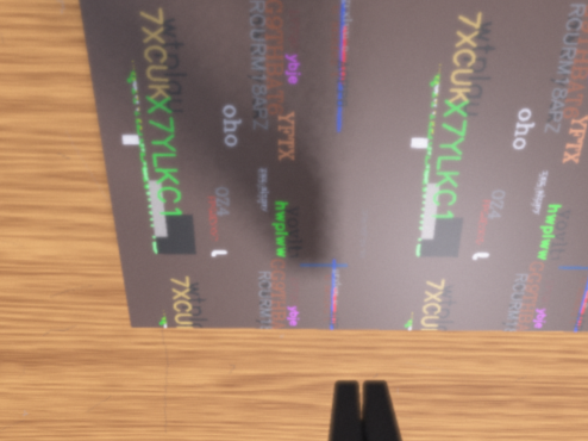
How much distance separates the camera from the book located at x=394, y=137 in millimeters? around 142 mm
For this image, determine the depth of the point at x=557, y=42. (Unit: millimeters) around 131 mm
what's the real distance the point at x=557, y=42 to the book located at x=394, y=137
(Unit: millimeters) around 38 mm
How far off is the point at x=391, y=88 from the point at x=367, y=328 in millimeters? around 64 mm
